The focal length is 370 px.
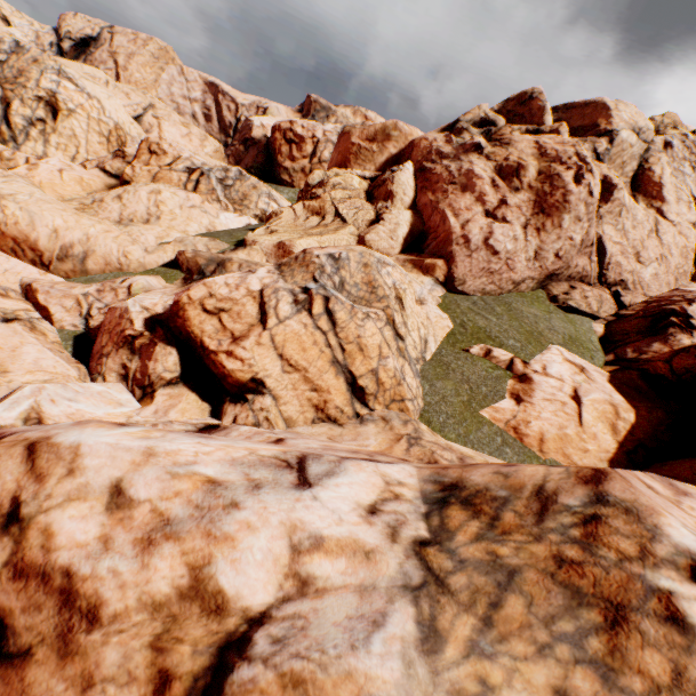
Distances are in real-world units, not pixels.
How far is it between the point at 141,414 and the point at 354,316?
15.9 ft

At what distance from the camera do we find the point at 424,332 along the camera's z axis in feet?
34.6

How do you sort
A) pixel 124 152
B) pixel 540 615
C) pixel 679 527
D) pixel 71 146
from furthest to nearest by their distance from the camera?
pixel 71 146 > pixel 124 152 > pixel 679 527 > pixel 540 615

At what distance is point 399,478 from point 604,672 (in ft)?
6.85

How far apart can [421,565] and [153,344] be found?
23.8 ft

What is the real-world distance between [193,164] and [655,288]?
106 feet

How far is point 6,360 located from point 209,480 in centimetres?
738

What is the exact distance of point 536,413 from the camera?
361 inches

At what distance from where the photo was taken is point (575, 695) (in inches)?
85.9

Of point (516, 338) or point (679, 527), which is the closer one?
point (679, 527)

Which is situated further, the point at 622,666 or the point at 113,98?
the point at 113,98

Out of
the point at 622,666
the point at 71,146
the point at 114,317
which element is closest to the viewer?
the point at 622,666

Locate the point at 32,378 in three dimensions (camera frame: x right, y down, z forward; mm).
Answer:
(-6250, 611, 7114)

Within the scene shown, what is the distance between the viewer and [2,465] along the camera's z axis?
2.96m

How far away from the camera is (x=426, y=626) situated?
2.59 meters

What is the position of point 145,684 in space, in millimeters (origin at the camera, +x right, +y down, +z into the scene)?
(-1251, 2073, 2216)

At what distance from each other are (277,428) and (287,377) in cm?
109

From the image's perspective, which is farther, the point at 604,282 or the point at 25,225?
the point at 604,282

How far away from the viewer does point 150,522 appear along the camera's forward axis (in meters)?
2.80

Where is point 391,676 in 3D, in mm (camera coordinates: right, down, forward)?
(266, 2037, 2261)

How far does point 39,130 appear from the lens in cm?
3524

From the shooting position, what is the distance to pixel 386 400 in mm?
8610

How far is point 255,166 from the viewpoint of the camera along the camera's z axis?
234 ft
